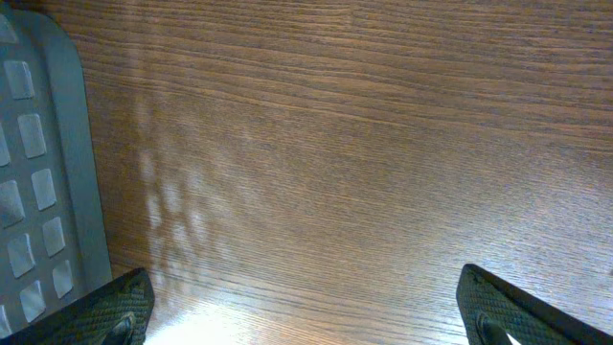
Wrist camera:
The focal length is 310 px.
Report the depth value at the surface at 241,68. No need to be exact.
8 in
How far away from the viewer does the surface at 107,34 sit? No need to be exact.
9 in
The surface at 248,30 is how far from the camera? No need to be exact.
8 in
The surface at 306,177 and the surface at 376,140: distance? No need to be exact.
2 in
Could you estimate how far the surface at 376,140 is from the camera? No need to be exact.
8 in
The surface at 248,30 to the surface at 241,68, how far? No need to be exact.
1 in
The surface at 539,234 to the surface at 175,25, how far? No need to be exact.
10 in
